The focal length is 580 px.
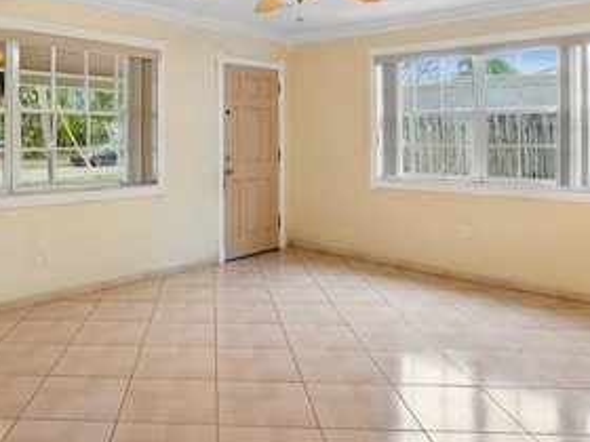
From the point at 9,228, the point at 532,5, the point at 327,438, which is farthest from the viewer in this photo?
the point at 532,5

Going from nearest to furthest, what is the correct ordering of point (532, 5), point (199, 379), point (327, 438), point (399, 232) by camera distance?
point (327, 438)
point (199, 379)
point (532, 5)
point (399, 232)

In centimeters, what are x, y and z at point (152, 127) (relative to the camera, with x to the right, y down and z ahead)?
(-125, -82, 485)

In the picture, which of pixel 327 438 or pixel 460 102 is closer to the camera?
pixel 327 438

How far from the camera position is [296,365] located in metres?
3.34

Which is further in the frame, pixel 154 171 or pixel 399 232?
pixel 399 232

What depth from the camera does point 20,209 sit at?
3914 millimetres

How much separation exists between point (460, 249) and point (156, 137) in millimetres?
2832

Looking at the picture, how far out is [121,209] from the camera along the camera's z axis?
4.64m

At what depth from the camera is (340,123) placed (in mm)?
5992

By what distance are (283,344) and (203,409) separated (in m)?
0.99

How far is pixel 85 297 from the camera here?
14.2 feet

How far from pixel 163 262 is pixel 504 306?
8.87 feet

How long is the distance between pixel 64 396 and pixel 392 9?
4014 millimetres

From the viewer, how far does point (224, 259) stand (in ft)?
18.6

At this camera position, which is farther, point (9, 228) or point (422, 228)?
point (422, 228)

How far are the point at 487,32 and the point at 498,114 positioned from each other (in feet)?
2.32

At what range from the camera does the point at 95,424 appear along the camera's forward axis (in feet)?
8.24

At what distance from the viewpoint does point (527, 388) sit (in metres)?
3.28

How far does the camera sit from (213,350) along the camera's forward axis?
3472 millimetres

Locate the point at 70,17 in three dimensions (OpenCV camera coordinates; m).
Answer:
(-1.72, -1.56, 4.06)

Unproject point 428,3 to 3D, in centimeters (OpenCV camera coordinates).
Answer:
(107, -181, 484)

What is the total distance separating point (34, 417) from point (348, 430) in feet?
4.49
